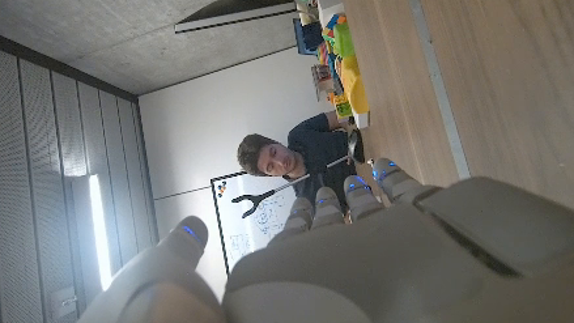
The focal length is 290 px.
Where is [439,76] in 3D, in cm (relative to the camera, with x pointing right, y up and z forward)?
(12.1, 6.3, 24.8)

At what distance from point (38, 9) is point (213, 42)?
0.997 meters

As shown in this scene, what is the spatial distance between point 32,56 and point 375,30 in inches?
77.81

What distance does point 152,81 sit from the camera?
2.275 meters

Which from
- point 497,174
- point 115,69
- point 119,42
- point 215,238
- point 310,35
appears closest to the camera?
point 497,174

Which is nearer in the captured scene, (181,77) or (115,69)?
(115,69)

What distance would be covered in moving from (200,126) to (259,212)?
89.7 cm

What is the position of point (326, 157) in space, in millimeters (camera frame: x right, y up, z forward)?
(184, 20, 1472)

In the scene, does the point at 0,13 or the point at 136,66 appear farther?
the point at 136,66

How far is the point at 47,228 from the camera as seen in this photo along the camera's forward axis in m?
1.399

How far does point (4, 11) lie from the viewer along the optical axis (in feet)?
3.928

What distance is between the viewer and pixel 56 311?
4.471ft

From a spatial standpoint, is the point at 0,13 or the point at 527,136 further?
the point at 0,13

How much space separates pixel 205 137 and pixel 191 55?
62.7cm

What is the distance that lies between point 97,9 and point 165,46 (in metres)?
0.509

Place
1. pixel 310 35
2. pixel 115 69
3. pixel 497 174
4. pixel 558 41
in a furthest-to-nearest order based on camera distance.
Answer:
pixel 115 69 → pixel 310 35 → pixel 497 174 → pixel 558 41

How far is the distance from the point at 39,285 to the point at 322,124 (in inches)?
63.12

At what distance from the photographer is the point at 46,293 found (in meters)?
1.330

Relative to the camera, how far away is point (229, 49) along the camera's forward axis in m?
2.128

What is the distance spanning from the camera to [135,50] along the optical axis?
5.881ft

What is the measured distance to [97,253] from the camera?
1.549 m

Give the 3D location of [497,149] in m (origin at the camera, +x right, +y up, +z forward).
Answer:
(0.130, 0.007, 0.199)

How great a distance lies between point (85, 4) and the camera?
51.34 inches
